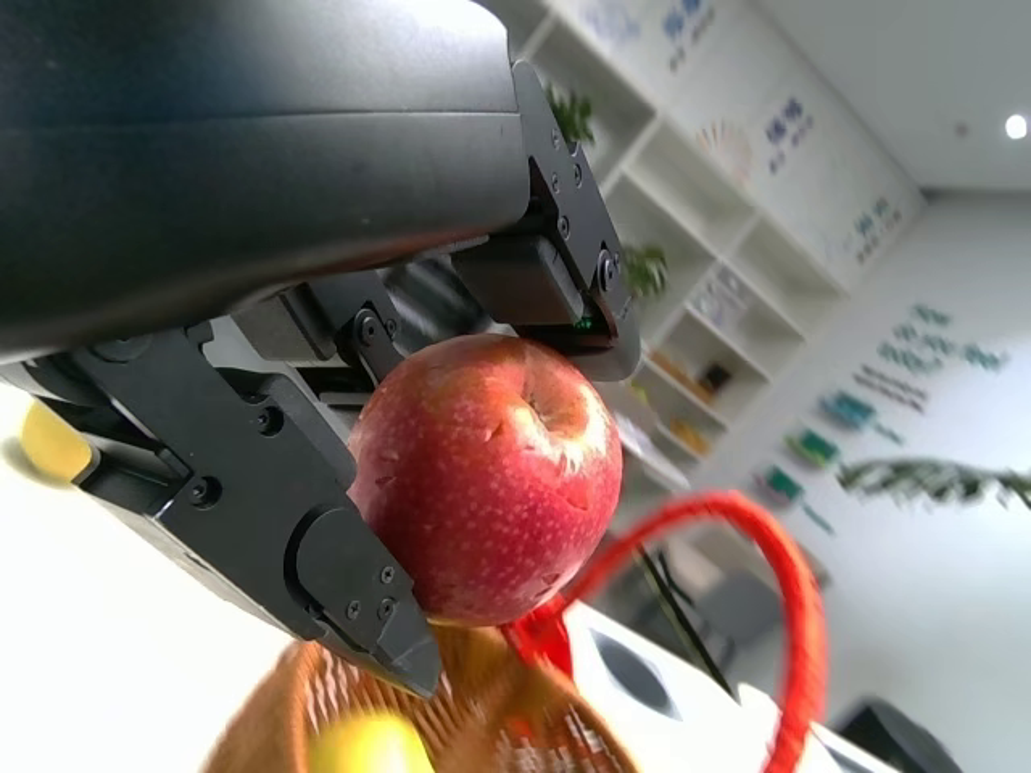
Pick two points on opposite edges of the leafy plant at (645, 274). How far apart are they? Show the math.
True size ≈ 30.4 cm
Edge pixels: (645, 245), (645, 297)
Size in pixels = 297 - 245 = 52 px
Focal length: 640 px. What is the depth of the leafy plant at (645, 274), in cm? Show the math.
Distance from the camera = focal length × true size / size in pixels = 640 × 30.4 / 52 = 374.2 cm
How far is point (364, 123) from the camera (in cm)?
6.9
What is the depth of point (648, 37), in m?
3.137
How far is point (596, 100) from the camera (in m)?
3.447
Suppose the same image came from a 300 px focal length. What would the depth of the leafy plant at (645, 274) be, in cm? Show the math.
Distance from the camera = focal length × true size / size in pixels = 300 × 30.4 / 52 = 175.4 cm
